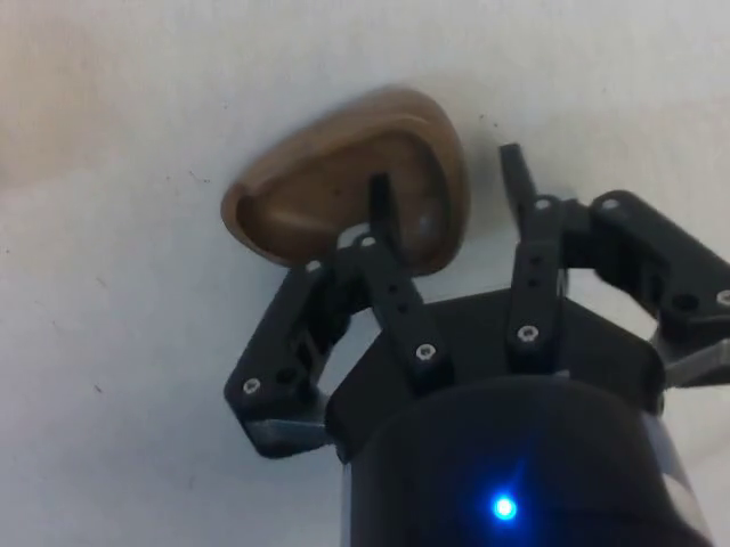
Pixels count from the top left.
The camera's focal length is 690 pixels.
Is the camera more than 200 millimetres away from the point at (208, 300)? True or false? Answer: true
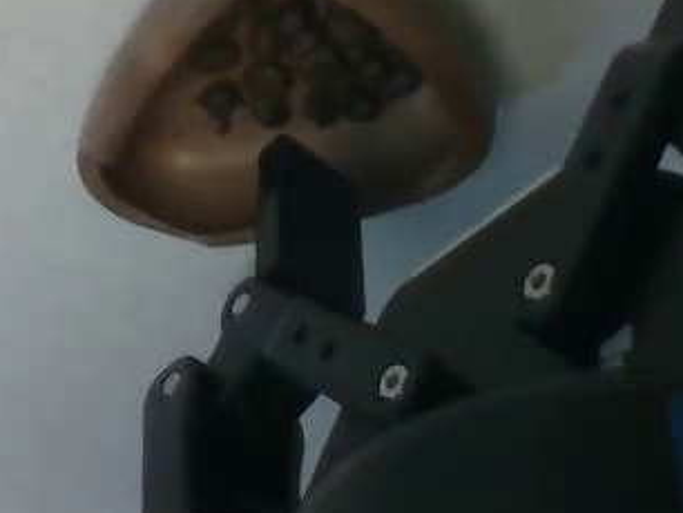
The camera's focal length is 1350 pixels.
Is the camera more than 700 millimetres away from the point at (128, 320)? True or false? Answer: false
